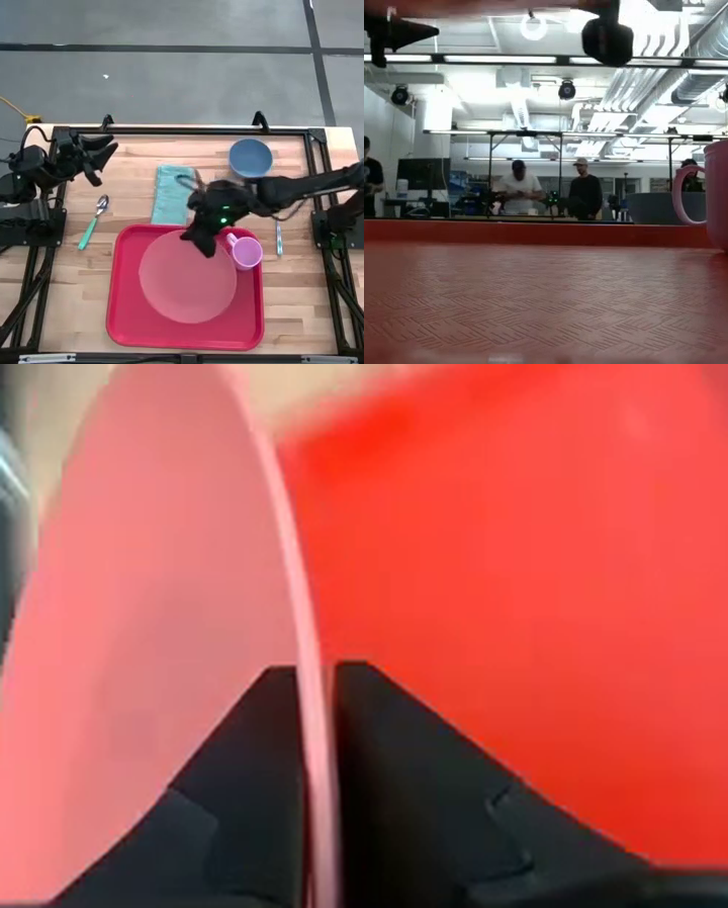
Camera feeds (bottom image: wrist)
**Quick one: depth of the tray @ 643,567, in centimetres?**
I'd estimate 33 cm.

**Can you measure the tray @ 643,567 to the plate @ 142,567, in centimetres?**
Around 22 cm.

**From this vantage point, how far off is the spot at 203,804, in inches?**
The camera is 3 in from the spot at 203,804.

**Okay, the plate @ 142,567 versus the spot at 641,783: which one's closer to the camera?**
The plate @ 142,567 is in front.

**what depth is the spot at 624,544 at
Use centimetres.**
Its depth is about 33 cm.

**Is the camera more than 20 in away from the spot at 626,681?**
no

